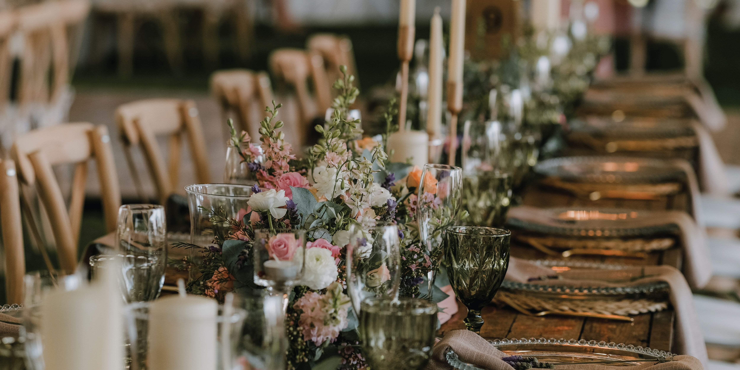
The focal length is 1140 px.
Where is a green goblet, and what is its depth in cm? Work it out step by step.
Pixel: (476, 266)
Endpoints: (473, 331), (478, 226)
Size in pixels = √((478 − 473)² + (331 − 226)²) = 105 px
Actual size ≈ 14.9 cm
Depth = focal length × actual size / size in pixels = 1140 × 14.9 / 105 = 161.8 cm
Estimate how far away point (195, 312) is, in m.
1.316
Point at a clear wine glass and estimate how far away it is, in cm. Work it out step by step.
Pixel: (438, 209)
Endpoints: (428, 297), (442, 164)
Size in pixels = √((442 − 428)² + (297 − 164)²) = 134 px
Actual size ≈ 20.1 cm
Depth = focal length × actual size / size in pixels = 1140 × 20.1 / 134 = 171.0 cm
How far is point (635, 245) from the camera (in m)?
2.147
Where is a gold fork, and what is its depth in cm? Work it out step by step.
Pixel: (562, 312)
Endpoints: (496, 297), (633, 320)
Size in pixels = √((633 − 496)² + (320 − 297)²) = 139 px
Actual size ≈ 22.7 cm
Depth = focal length × actual size / size in pixels = 1140 × 22.7 / 139 = 186.2 cm
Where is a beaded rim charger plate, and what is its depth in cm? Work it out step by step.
Pixel: (592, 223)
Endpoints: (508, 220), (676, 226)
Size in pixels = √((676 − 508)² + (226 − 220)²) = 168 px
Actual size ≈ 33.2 cm
Depth = focal length × actual size / size in pixels = 1140 × 33.2 / 168 = 225.3 cm
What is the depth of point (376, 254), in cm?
151.0
